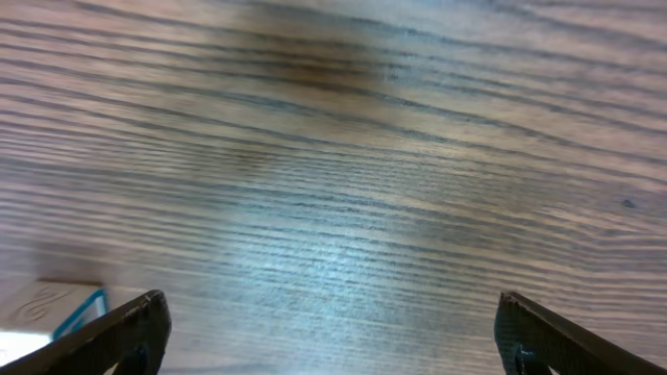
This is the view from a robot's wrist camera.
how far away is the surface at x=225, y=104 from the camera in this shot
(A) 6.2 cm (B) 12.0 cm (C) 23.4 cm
(B)

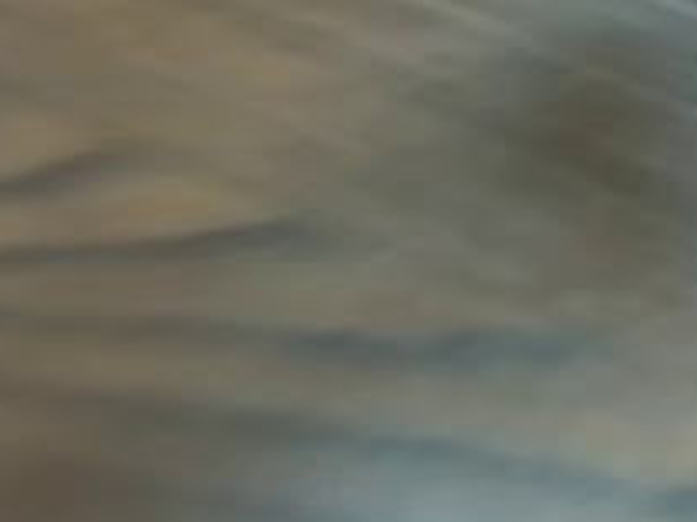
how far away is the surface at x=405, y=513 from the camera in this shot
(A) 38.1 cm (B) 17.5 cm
(B)

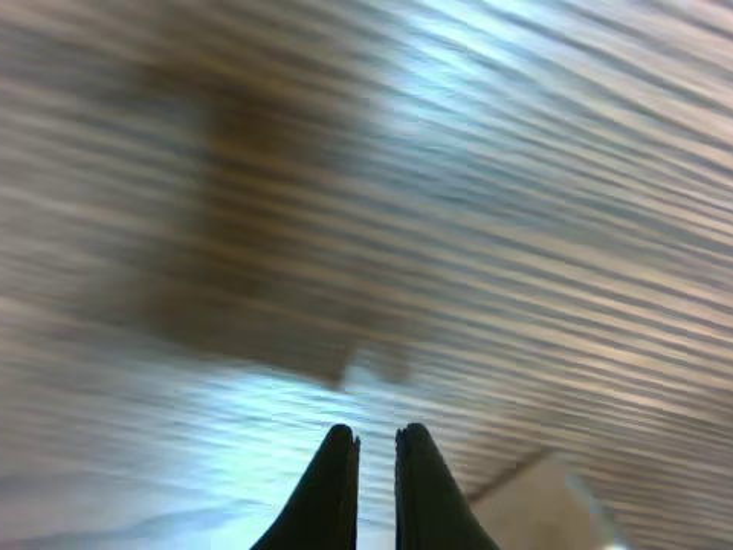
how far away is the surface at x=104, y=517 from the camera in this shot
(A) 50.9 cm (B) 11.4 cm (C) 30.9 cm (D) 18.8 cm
(B)

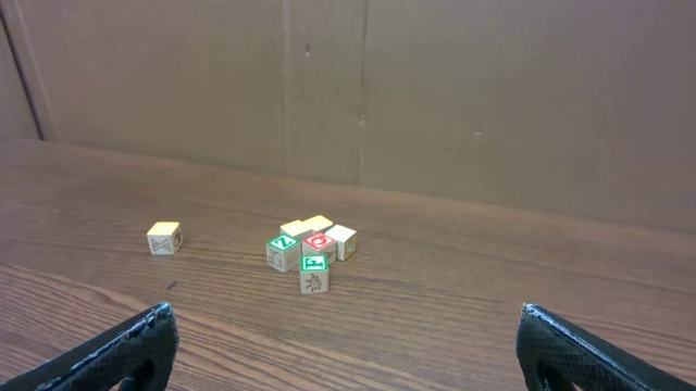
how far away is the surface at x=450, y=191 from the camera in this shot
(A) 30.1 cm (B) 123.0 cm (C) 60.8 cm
(C)

